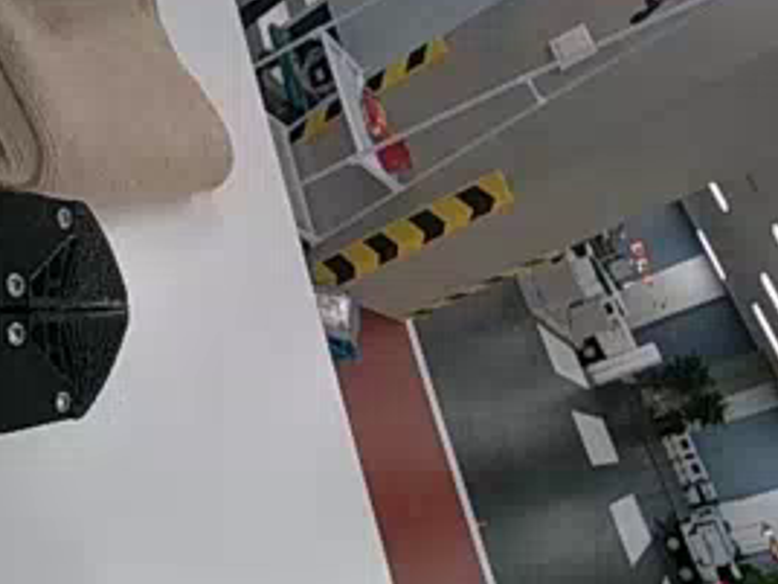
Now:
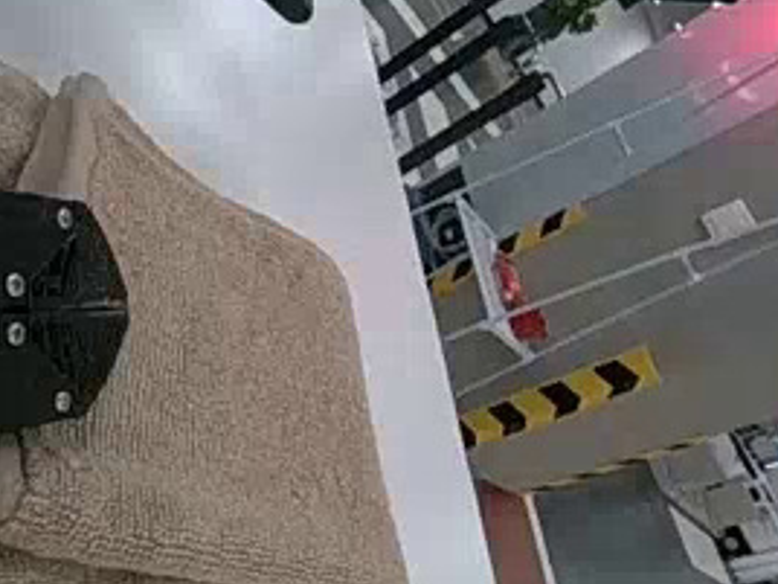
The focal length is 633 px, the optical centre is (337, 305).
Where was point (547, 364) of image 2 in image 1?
[414, 194]
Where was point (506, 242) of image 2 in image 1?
[374, 79]
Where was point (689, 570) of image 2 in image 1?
[553, 376]
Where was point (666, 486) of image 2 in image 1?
[534, 306]
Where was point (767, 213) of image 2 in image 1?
[603, 35]
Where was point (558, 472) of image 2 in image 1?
[433, 295]
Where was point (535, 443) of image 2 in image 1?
[408, 269]
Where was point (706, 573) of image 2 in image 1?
[568, 377]
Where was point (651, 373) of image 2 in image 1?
[505, 194]
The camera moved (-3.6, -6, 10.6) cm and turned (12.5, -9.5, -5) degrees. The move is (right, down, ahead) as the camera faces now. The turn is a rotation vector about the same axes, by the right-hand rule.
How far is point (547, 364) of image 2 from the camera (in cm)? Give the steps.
Same point in image 1: (414, 194)
Lens distortion: small
With the camera's turn undone = (414, 194) rotated by (-12.5, 9.5, 5) degrees = (526, 344)
Shift in x = 526 − 547 = -21 px
Pixels from centre = 526 − 337 = 189 px
Depth = (focal length × move right − pixels from centre × move ahead) / shift = (633 × (-3.6) − 189 × 10.6) / (-21) = (-2278.8 − 2003.4) / (-21) = -4282.2 / (-21) = 203.9 cm
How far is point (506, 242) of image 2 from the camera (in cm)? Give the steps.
Same point in image 1: (374, 79)
Lens distortion: small
With the camera's turn undone = (374, 79) rotated by (-12.5, 9.5, 5) degrees = (490, 230)
Shift in x = 490 − 506 = -16 px
Pixels from centre = 490 − 337 = 153 px
Depth = (focal length × move right − pixels from centre × move ahead) / shift = (633 × (-3.6) − 153 × 10.6) / (-16) = (-2278.8 − 1621.8) / (-16) = -3900.6 / (-16) = 243.8 cm
